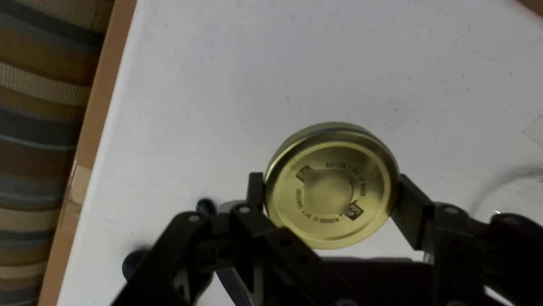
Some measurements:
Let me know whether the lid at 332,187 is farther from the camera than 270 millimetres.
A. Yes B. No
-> B. No
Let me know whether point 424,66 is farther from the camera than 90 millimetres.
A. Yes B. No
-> A. Yes
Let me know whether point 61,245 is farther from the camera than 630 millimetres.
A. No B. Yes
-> A. No
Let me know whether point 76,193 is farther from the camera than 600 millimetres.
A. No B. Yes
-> A. No
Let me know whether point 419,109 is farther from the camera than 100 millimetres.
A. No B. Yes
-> B. Yes
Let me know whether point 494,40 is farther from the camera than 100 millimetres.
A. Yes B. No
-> A. Yes
